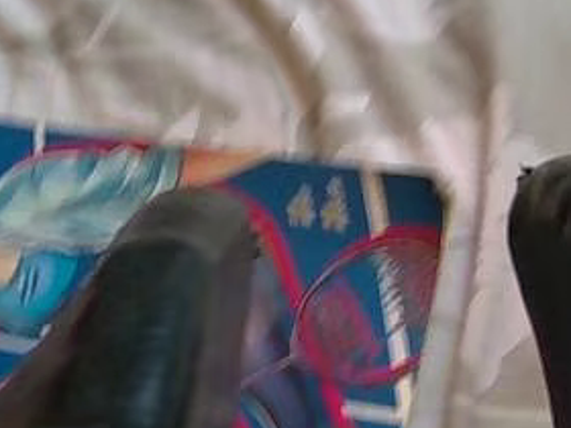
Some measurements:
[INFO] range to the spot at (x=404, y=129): 27 cm
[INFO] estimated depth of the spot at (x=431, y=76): 28 cm
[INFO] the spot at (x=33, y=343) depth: 25 cm
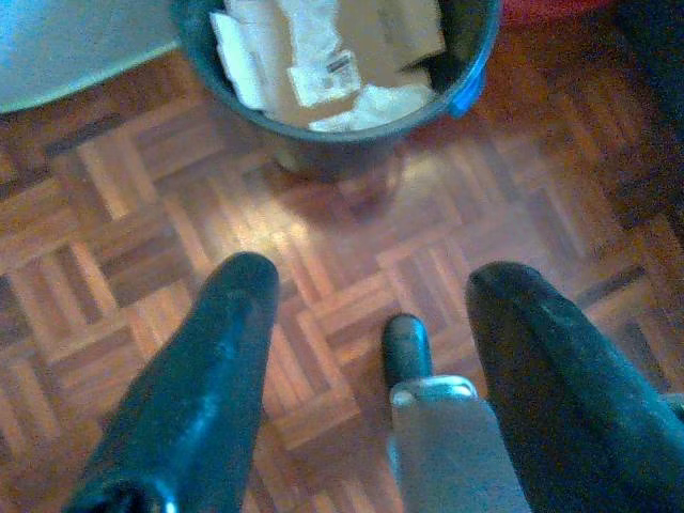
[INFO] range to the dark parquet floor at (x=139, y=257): 65 cm
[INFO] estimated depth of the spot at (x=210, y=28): 42 cm
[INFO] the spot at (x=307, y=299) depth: 65 cm
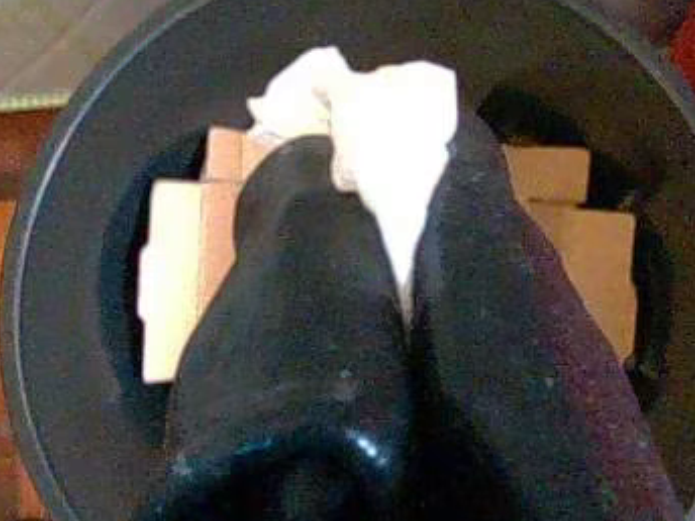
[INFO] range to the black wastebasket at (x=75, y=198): 34 cm
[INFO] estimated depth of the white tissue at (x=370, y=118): 7 cm
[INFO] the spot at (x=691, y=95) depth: 30 cm
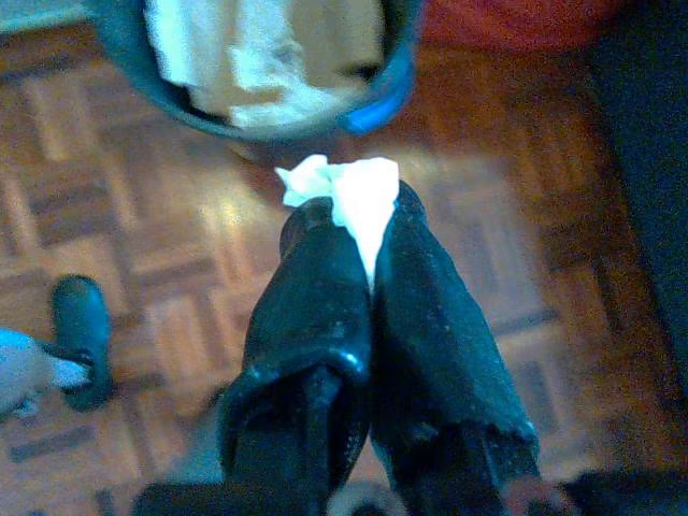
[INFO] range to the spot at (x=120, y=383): 64 cm
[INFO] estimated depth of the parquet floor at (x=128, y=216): 65 cm
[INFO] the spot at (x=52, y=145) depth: 64 cm
